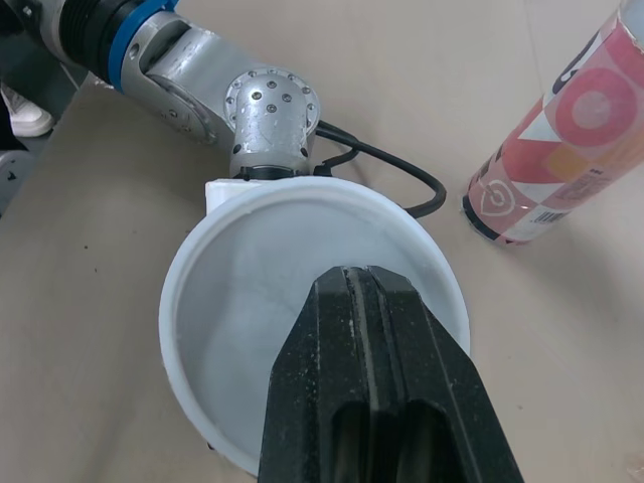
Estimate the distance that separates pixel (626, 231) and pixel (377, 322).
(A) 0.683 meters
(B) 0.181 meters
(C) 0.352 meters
C
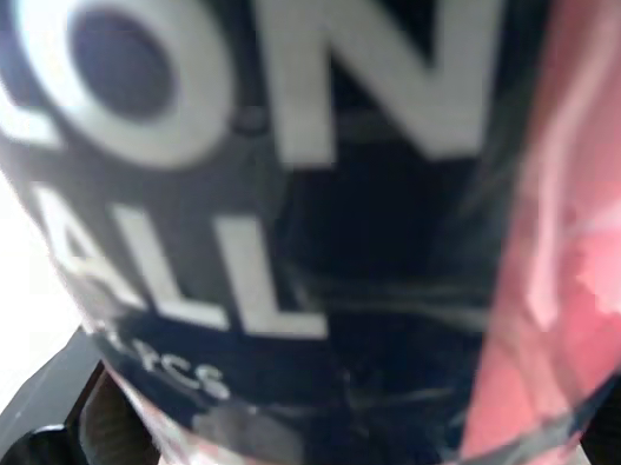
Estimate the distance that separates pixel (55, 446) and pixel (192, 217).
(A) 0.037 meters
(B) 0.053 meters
A
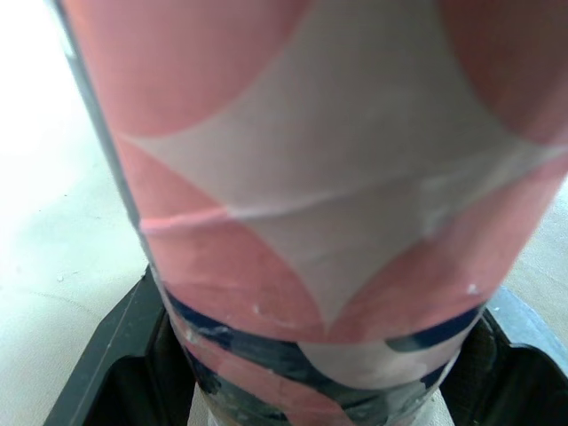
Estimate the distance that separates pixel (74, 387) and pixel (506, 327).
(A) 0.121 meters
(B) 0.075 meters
B
